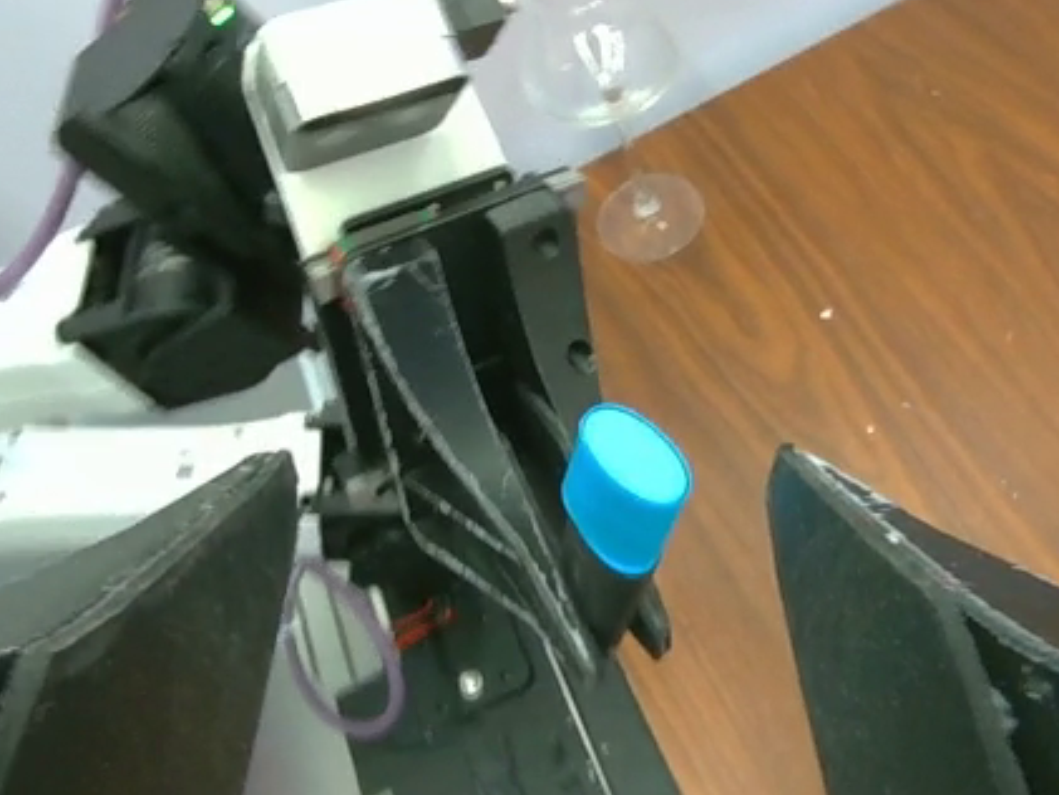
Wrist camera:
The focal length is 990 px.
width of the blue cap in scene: 2.5cm.
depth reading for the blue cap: 19.2cm.
